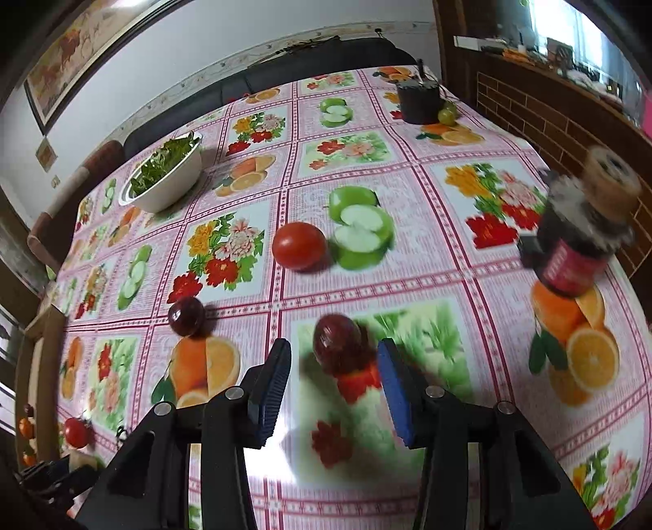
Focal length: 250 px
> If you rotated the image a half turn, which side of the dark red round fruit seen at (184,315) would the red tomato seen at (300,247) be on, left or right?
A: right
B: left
B
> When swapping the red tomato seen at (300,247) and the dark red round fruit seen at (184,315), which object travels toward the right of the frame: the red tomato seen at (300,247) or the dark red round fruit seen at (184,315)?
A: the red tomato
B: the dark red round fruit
B
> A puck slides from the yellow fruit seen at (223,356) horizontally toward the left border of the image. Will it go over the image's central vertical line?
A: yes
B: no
B
